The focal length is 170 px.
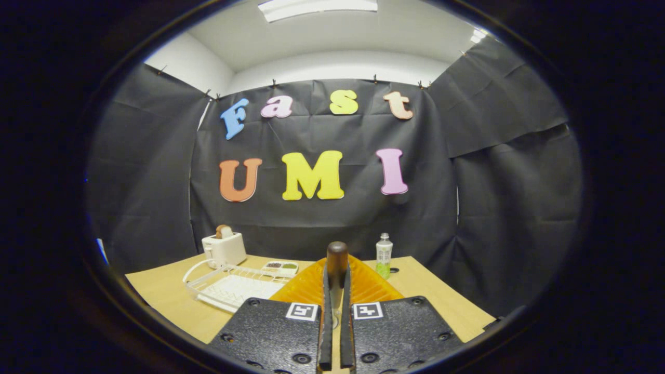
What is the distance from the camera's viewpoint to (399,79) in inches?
40.32

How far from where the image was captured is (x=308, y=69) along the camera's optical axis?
1050 mm

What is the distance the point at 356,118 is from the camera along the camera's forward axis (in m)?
0.976

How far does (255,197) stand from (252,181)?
113 mm

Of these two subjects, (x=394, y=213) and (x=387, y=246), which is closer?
(x=387, y=246)

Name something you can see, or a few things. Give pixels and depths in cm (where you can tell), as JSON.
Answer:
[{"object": "green label", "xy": [383, 255], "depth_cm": 55.1}, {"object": "spoon", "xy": [337, 255]}, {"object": "wooden table", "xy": [161, 296]}, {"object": "white toaster", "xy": [224, 249], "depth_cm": 54.4}, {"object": "small white dish", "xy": [281, 267], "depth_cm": 64.9}, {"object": "orange ribbed plate", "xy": [370, 284]}]

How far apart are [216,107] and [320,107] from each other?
0.939m

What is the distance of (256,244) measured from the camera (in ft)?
2.847

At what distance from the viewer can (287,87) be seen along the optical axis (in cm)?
100.2

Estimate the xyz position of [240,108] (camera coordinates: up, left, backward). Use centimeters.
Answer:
(71.3, 72.8, -95.5)

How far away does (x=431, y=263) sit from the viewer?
0.834 metres

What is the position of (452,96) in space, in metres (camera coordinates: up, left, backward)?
(0.721, -0.767, -0.718)

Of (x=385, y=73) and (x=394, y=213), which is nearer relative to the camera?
(x=394, y=213)

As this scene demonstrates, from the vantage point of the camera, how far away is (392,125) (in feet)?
3.153

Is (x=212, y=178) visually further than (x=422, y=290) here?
Yes

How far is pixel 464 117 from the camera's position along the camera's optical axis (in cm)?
68.5

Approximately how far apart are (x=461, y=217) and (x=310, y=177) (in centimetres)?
95.6

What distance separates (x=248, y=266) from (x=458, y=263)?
1.184 metres
